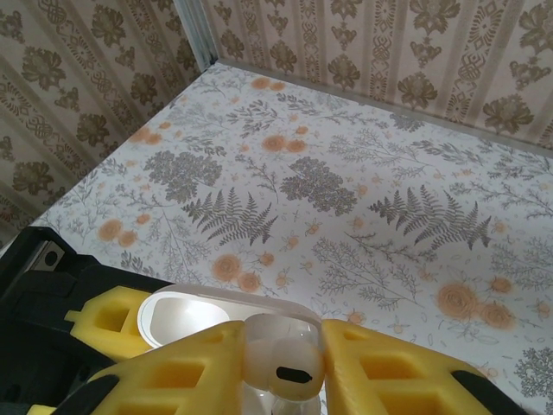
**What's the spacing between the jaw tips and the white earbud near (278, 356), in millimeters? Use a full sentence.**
The straight-line distance between the gripper tips and the white earbud near (278, 356) is 6 mm.

